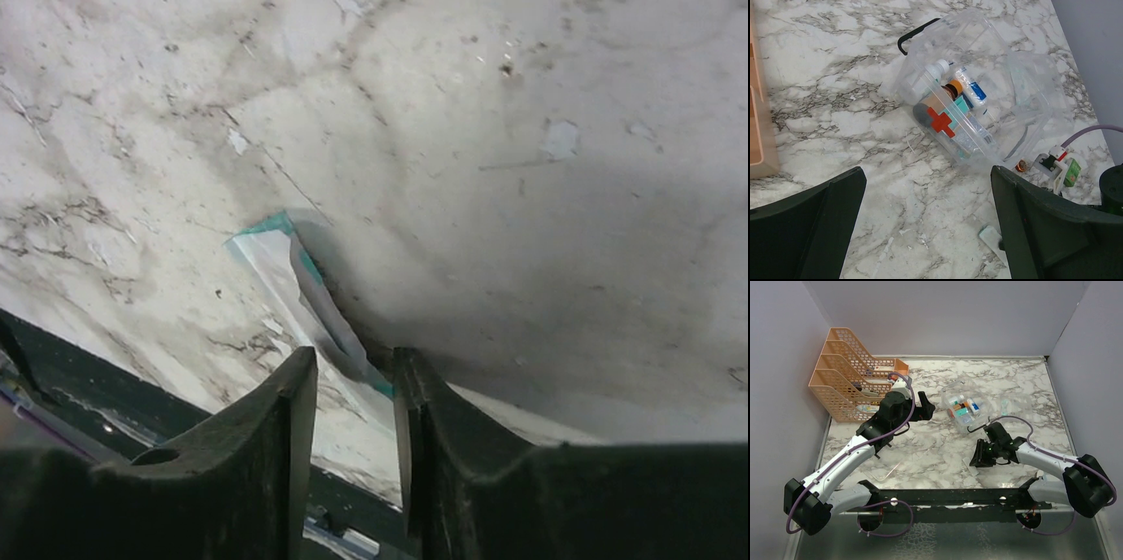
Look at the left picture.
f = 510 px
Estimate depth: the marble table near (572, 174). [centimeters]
I'd estimate 9.6 cm.
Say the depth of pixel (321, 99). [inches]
Maybe 4.5 in.
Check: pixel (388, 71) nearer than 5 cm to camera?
no
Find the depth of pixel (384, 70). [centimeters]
About 10.3 cm.
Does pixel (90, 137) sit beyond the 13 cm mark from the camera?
yes
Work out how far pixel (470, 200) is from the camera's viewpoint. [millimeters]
It's about 110 mm away.
